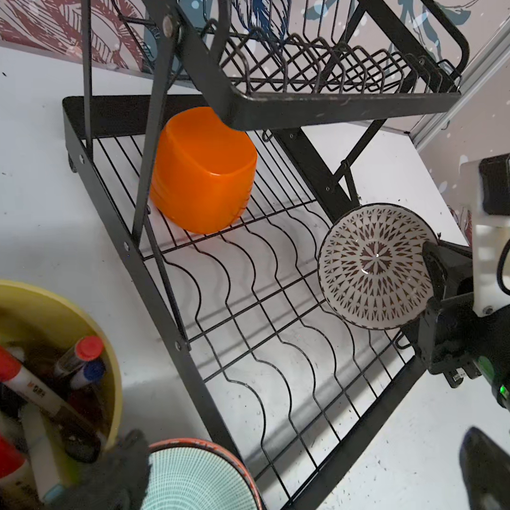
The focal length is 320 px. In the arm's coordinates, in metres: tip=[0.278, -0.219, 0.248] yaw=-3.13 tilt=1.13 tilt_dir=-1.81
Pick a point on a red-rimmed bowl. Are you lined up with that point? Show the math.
Red-rimmed bowl: pixel (204, 445)
Spot straight below the gripper: (183, 475)
Error right in the picture ≈ 0.008 m
Error up in the picture ≈ 0.015 m
Picture right, in the arm's axes = (cos(yaw), sin(yaw)) = (cos(-3.13), sin(-3.13)) = (-1.000, -0.012)
Picture up, in the arm's axes = (-sin(yaw), cos(yaw)) = (0.012, -1.000)
Move = error right × picture right + error up × picture up = 0.008 × (-1.000, -0.012) + 0.015 × (0.012, -1.000) = (-0.008, -0.015) m
New position = tip + move = (0.278, -0.219) + (-0.008, -0.015) = (0.270, -0.234) m
Length of the move = √((-0.008)² + (-0.015)²) = 0.017 m
Lined up (within 0.02 m)? 0.017 < 0.02, so yes
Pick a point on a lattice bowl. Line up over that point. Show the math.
Lattice bowl: pixel (374, 265)
Spot straight below the gripper: (183, 475)
Error right in the picture ≈ 0.145 m
Error up in the picture ≈ 0.167 m
Picture right, in the arm's axes = (cos(yaw), sin(yaw)) = (cos(-3.13), sin(-3.13)) = (-1.000, -0.012)
Picture up, in the arm's axes = (-sin(yaw), cos(yaw)) = (0.012, -1.000)
Move = error right × picture right + error up × picture up = 0.145 × (-1.000, -0.012) + 0.167 × (0.012, -1.000) = (-0.143, -0.169) m
New position = tip + move = (0.278, -0.219) + (-0.143, -0.169) = (0.135, -0.388) m
Length of the move = √((-0.143)² + (-0.169)²) = 0.221 m
Lined up before moving (within 0.02 m)? 0.221 ≥ 0.02, so no
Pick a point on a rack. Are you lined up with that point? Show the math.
Rack: pixel (341, 111)
Spot straight below the gripper: (183, 475)
Error right in the picture ≈ 0.023 m
Error up in the picture ≈ 0.159 m
Picture right, in the arm's axes = (cos(yaw), sin(yaw)) = (cos(-3.13), sin(-3.13)) = (-1.000, -0.012)
Picture up, in the arm's axes = (-sin(yaw), cos(yaw)) = (0.012, -1.000)
Move = error right × picture right + error up × picture up = 0.023 × (-1.000, -0.012) + 0.159 × (0.012, -1.000) = (-0.021, -0.159) m
New position = tip + move = (0.278, -0.219) + (-0.021, -0.159) = (0.257, -0.378) m
Length of the move = √((-0.021)² + (-0.159)²) = 0.160 m
Lined up (within 0.02 m)? 0.160 ≥ 0.02, so no
